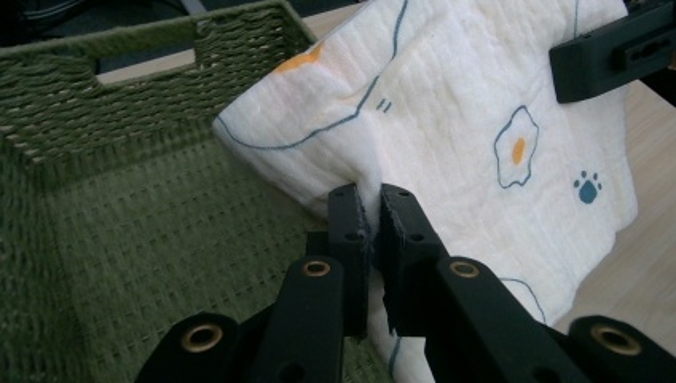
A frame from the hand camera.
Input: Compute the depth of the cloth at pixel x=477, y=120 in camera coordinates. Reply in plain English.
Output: Approximately 4.9 in.
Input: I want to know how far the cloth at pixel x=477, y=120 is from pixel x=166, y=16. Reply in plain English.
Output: Around 66.7 in, point to point.
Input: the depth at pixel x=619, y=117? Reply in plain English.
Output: It's roughly 6.7 in from the lens.
